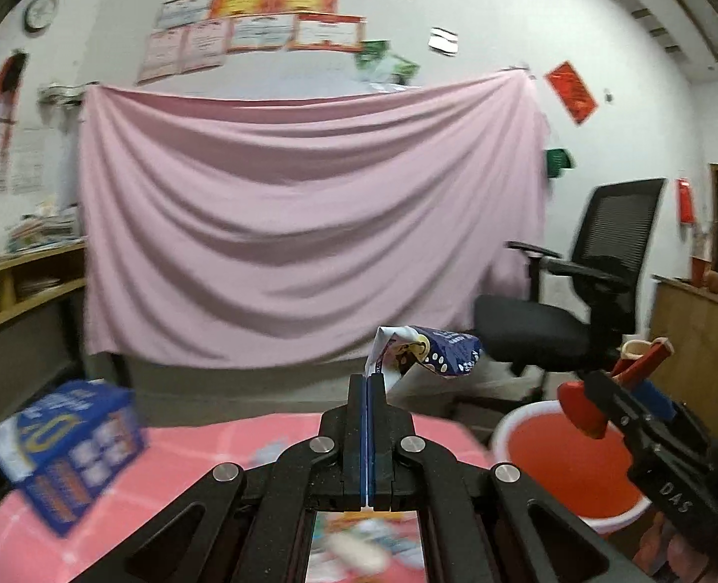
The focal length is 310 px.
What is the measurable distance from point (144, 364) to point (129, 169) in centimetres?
77.1

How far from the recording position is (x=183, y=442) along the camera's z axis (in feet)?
0.976

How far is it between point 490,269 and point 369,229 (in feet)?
1.663

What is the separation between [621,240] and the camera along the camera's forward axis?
0.638m

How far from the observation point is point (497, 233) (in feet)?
3.633

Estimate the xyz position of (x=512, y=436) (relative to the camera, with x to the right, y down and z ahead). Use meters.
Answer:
(0.222, 0.207, 0.368)

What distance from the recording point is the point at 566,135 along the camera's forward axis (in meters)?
1.116

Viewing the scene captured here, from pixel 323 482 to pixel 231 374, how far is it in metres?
1.204

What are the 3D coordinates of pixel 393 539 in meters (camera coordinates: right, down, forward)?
(0.029, 0.209, 0.197)

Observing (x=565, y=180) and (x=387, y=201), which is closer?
(x=387, y=201)

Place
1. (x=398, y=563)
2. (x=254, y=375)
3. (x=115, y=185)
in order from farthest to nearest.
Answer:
(x=254, y=375)
(x=115, y=185)
(x=398, y=563)

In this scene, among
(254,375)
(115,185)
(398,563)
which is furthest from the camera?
(254,375)

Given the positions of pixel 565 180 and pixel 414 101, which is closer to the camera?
pixel 414 101

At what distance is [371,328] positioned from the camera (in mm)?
1085

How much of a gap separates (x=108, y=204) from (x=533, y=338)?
1.386 meters

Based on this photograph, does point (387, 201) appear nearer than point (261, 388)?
Yes

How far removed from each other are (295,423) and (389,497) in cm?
33.9

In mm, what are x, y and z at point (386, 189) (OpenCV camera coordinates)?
(92, -351, 1011)

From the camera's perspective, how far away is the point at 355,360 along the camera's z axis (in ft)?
3.932

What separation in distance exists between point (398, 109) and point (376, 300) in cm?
70.0

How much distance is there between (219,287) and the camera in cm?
95.5

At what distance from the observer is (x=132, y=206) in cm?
81.9

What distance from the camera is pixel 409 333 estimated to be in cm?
12.7
